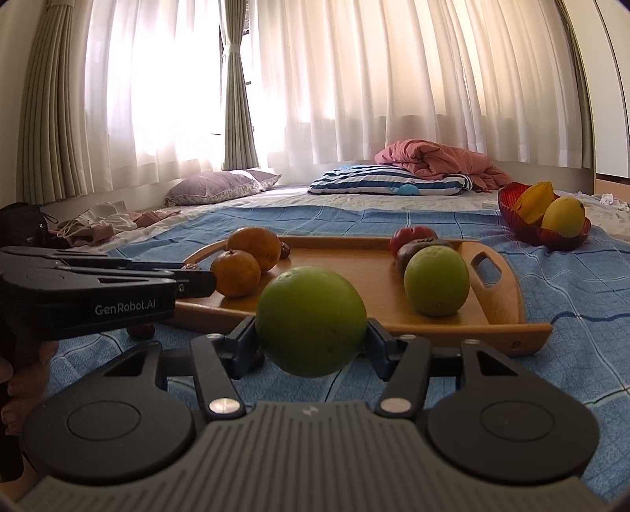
more distant of the spot at pixel (464, 64) / the big green fruit @ (311, 319): the spot at pixel (464, 64)
camera range to the tray @ (354, 260): 40 centimetres
the red bowl @ (524, 229) depth: 43 centimetres
